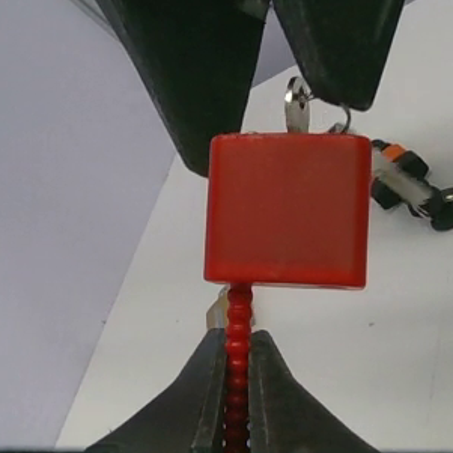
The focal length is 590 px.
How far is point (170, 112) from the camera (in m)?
0.16
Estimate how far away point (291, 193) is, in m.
0.11
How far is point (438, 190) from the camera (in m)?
0.41
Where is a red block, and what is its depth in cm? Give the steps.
Position in the image: (286, 191)
Endpoints: (207, 205), (368, 211)
Size in pixels = √((368 − 207)² + (211 − 205)²) = 161 px
Actual size ≈ 3.1 cm
Distance = focal length × actual size ÷ size in pixels = 590 × 3.1 ÷ 161 = 11.4 cm
